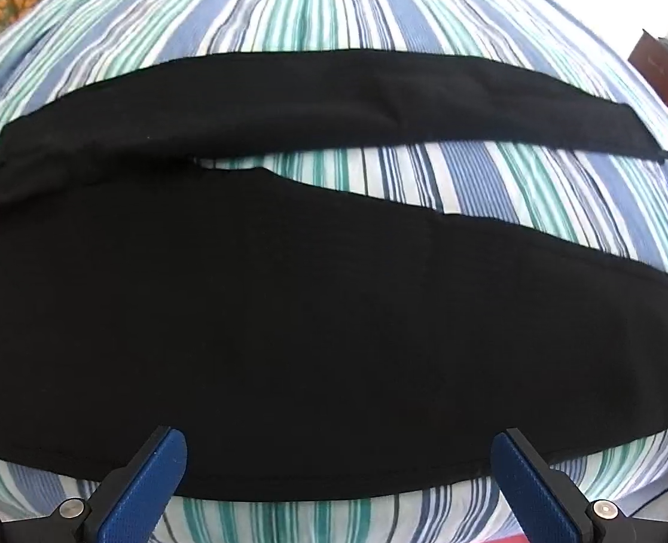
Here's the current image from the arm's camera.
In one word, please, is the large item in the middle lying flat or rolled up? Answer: Flat
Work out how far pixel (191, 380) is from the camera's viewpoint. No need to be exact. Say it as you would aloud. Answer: Eighteen centimetres.
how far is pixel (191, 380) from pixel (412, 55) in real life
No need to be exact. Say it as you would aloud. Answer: Forty centimetres.
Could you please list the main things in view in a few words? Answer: Black cloth item, striped fabric, two gripper fingers
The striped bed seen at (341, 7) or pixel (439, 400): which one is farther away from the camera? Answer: The striped bed seen at (341, 7).
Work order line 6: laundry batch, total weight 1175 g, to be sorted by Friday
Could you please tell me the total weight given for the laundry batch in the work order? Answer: The laundry batch has a total weight of 1175 g.
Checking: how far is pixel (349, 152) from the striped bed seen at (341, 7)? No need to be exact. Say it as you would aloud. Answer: Thirty-five centimetres.
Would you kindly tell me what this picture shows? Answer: A black cloth item, possibly a garment, is spread out on a surface covered in blue, green and white striped fabric, with two blue and black gripper fingers at the bottom edge.
